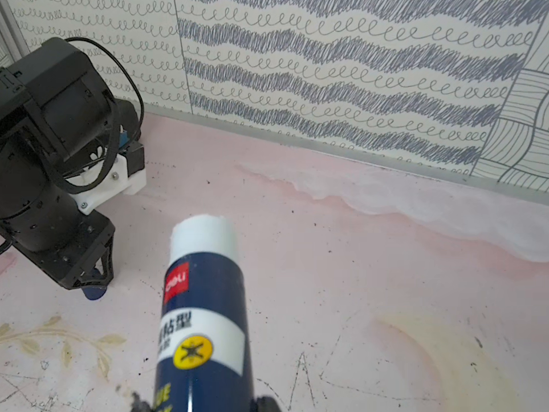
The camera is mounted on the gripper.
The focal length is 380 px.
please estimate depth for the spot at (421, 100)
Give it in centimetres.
About 50.2 cm.
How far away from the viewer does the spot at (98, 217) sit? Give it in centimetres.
Roughly 32.5 cm from the viewpoint.
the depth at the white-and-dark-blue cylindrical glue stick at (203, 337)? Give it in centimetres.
Close to 9.2 cm.
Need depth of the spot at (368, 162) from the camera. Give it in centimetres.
56.3 cm or so.
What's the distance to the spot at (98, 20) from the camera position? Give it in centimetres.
Its depth is about 58.3 cm.
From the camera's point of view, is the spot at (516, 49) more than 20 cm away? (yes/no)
Yes.
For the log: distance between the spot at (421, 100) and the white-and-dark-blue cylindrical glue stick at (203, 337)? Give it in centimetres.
About 47.4 cm, straight-line.
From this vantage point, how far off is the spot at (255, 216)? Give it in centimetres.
Roughly 47.9 cm from the viewpoint.
